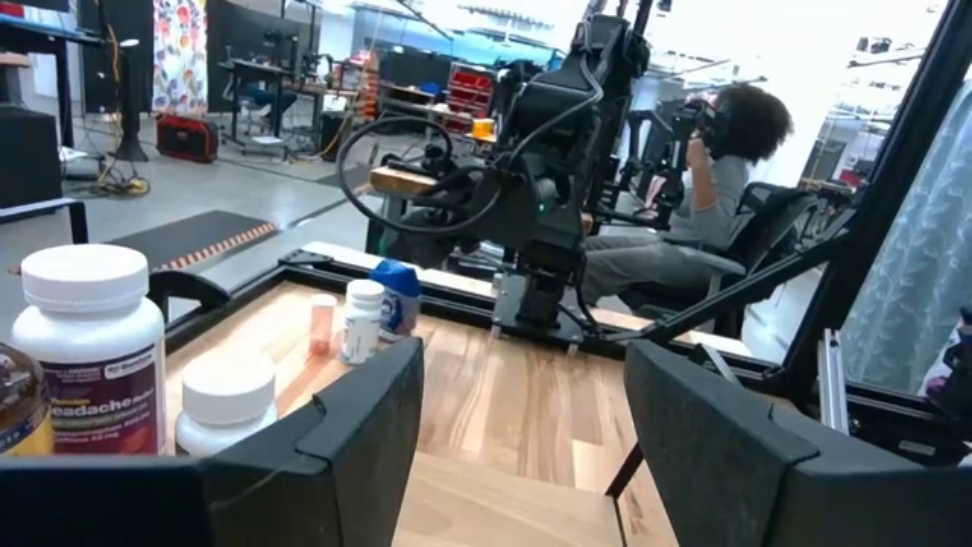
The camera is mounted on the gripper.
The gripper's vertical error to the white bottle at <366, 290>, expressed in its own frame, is 13.5 centimetres down.
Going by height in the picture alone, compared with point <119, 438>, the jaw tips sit higher.
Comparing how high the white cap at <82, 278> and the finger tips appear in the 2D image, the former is higher.
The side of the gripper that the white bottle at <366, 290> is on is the left.
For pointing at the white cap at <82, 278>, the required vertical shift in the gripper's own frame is down.
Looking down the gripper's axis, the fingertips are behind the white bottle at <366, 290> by 38.6 centimetres.
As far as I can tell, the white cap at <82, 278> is 23.8 centimetres from the camera.
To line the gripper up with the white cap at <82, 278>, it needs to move 21.0 centimetres to the left.
